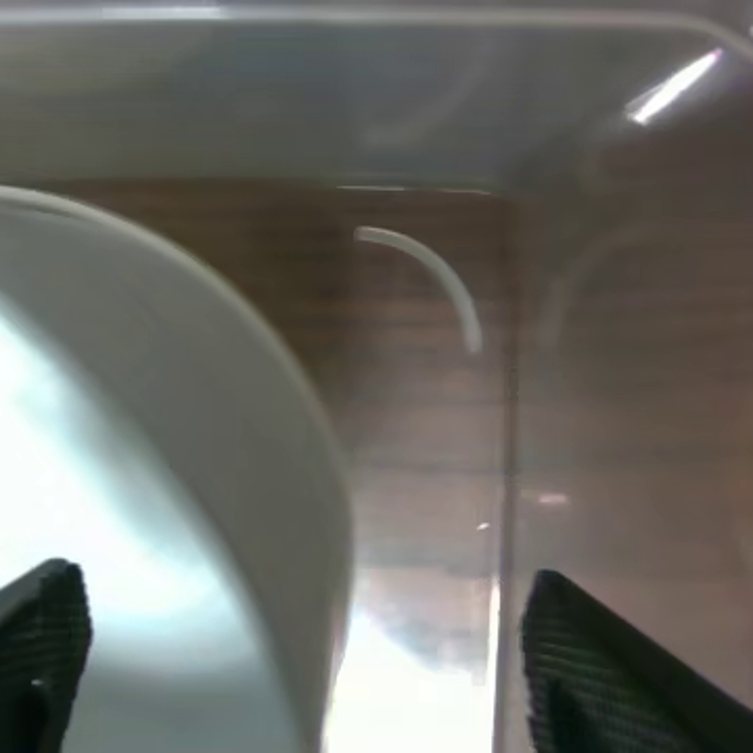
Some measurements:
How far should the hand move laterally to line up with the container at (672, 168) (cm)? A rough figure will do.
8 cm to the right.
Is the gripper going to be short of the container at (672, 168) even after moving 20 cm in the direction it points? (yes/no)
No.
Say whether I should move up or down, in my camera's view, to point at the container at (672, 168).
Up.
